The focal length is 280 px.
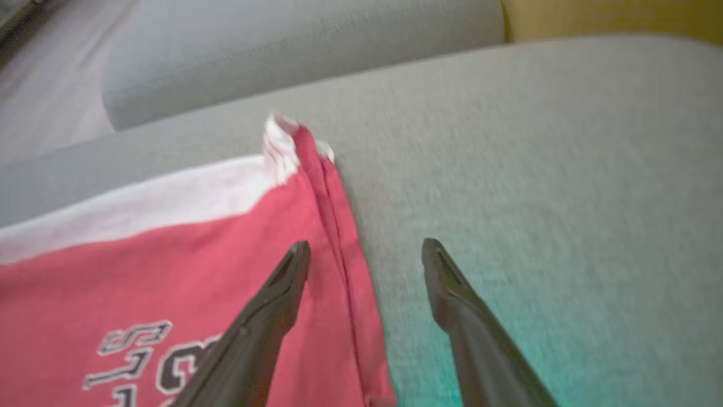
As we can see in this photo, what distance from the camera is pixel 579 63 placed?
0.578ft

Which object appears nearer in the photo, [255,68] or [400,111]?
[400,111]

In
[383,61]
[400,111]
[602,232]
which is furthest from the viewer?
[383,61]

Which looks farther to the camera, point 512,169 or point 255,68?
point 255,68

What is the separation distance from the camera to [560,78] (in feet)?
0.561

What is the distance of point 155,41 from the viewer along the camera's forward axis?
36.8 centimetres

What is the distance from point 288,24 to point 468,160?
1.012 ft

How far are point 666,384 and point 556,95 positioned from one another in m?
0.152

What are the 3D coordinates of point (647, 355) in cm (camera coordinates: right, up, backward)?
(9.5, -4.3, -8.8)

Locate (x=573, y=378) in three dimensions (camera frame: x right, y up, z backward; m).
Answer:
(0.068, -0.049, -0.087)

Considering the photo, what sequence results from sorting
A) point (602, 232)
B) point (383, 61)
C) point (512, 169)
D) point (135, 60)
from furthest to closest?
1. point (135, 60)
2. point (383, 61)
3. point (512, 169)
4. point (602, 232)

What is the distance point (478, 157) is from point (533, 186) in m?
0.029

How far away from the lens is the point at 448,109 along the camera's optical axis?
167mm

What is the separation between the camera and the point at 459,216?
124 mm

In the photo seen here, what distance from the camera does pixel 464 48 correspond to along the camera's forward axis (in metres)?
0.325

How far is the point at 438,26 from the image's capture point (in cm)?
30.9

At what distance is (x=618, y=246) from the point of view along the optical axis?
10.7 cm

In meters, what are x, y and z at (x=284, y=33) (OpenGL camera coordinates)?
(-0.091, 0.227, -0.322)

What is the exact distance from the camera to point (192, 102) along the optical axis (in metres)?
0.348

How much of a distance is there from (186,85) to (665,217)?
452 mm

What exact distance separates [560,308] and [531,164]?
71mm

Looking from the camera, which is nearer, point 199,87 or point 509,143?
point 509,143

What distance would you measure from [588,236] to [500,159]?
52mm
